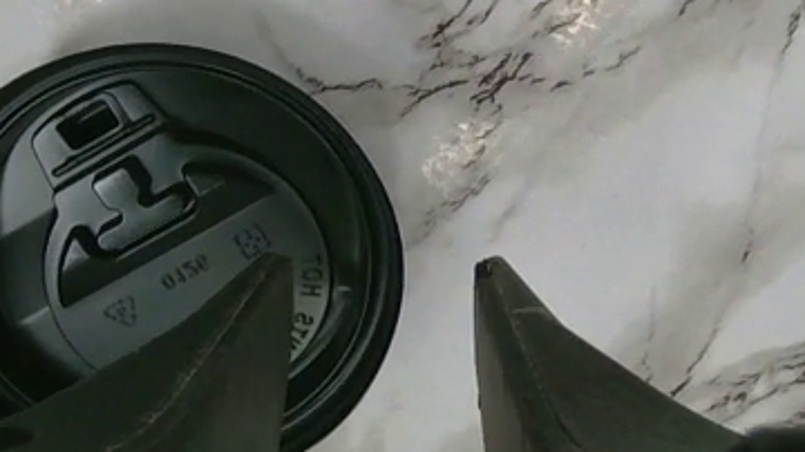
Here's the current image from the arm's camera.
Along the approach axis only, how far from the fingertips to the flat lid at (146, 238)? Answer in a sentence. The flat lid at (146, 238) lies ahead of the gripper tips, along the gripper axis, by 0.9 inches.
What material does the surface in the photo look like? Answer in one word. Marble
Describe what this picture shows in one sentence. A round black plastic cup lid lies on a white, veined marble-look surface, with two dark gripper fingers reaching in from the bottom edge.
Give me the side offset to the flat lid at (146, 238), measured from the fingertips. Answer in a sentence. The left-right offset of the flat lid at (146, 238) with respect to the end effector is 1.9 inches to the left.
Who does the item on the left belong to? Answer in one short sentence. I can't tell from the photo who owns it.
